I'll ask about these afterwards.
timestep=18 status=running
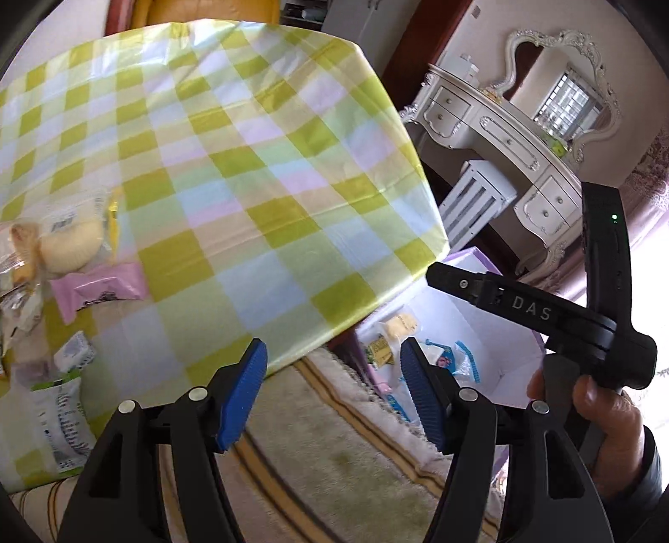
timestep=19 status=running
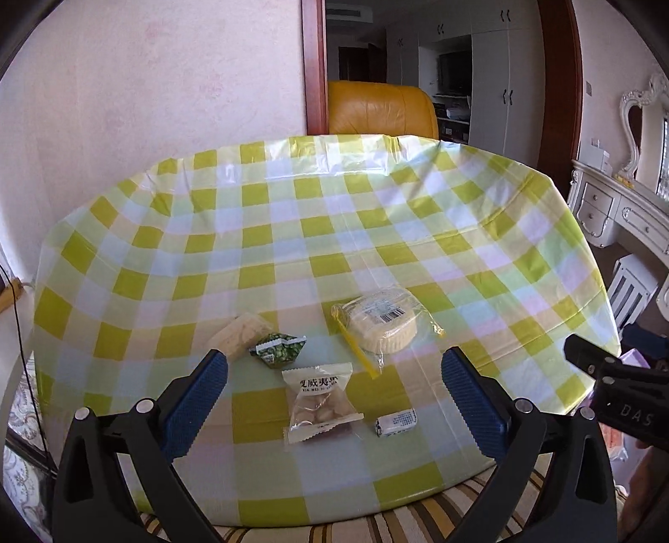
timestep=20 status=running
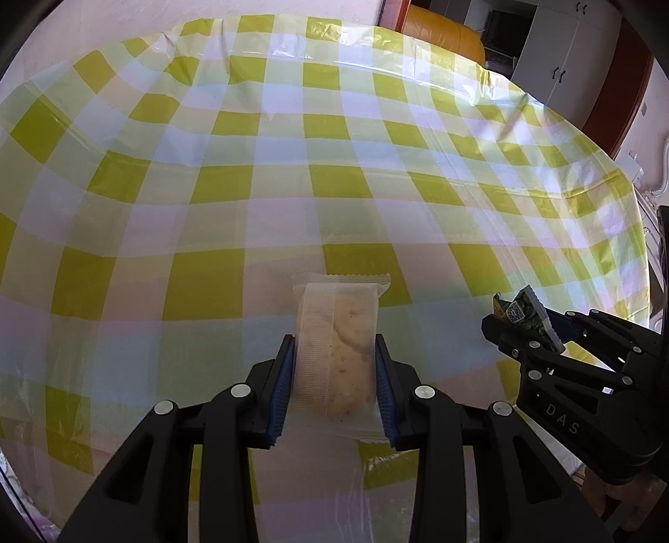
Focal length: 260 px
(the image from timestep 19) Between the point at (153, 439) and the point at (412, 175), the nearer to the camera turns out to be the point at (153, 439).
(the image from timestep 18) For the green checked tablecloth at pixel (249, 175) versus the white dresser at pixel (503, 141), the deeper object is the white dresser.
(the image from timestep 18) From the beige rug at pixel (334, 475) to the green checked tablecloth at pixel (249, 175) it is 0.287 m.
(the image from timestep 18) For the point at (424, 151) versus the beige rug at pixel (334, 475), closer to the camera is the beige rug at pixel (334, 475).
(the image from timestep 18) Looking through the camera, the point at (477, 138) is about 1.232 m away.
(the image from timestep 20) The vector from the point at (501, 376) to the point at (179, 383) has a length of 0.216 m.
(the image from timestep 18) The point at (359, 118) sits 0.312 m from the camera.
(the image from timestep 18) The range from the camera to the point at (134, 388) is 0.124 m.
